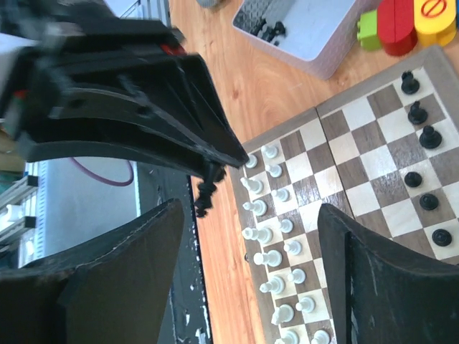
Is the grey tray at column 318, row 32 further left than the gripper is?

No

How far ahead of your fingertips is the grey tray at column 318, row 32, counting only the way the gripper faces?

13.4in

